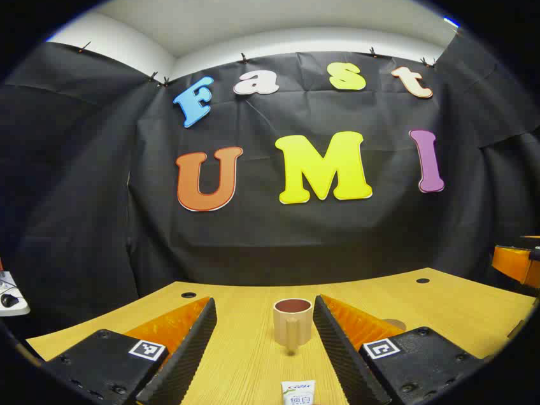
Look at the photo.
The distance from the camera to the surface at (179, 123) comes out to thirty-three inches.
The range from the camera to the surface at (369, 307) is sixteen inches.
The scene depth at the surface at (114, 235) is twenty-six inches.
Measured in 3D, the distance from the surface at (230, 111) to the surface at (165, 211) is twenty-two inches.
